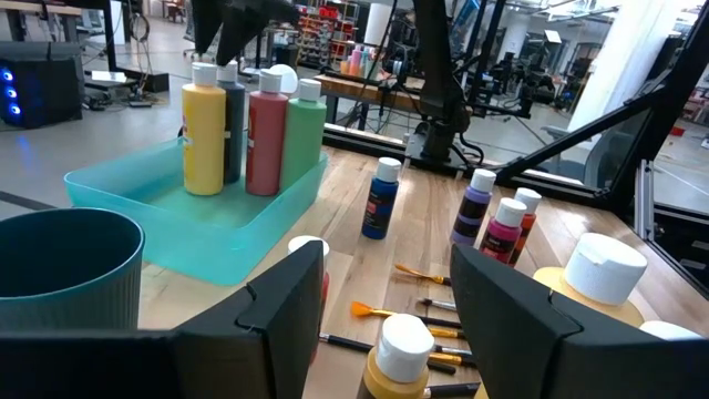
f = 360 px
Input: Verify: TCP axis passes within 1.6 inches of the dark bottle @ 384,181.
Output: no
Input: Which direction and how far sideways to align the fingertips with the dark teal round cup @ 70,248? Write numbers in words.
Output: seven inches left
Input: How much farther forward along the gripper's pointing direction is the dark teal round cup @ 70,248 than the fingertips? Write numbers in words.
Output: four inches
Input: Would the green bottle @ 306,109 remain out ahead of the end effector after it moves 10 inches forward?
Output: yes
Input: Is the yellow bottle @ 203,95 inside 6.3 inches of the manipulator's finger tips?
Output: no
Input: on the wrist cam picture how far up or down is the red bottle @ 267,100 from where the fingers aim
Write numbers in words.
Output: one inch up
